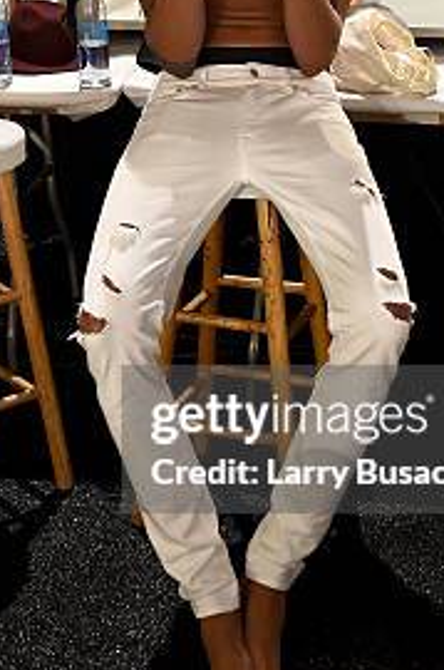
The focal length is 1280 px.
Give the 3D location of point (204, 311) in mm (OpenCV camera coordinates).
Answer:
(-39, -54, 2887)

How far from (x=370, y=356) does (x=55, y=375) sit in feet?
4.68

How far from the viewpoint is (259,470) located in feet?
9.71

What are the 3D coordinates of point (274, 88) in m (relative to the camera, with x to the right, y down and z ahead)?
(0.10, -0.49, 2.53)

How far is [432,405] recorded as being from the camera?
131 inches

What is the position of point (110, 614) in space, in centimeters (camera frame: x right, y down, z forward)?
(-21, 52, 246)

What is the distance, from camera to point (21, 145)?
108 inches

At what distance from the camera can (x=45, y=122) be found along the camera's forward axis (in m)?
3.51

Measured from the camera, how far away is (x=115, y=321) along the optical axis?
225 cm

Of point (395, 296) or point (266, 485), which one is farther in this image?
point (266, 485)

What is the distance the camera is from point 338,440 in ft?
7.25

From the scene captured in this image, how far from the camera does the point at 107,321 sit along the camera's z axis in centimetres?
225

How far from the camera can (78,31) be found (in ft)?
10.5

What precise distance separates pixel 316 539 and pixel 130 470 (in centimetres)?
34

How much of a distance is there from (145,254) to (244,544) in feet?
2.40

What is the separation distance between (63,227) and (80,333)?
4.75 feet

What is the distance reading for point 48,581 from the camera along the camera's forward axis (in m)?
2.57

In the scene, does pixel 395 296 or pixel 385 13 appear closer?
pixel 395 296

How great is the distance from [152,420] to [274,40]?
837mm

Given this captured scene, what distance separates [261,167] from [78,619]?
910 millimetres
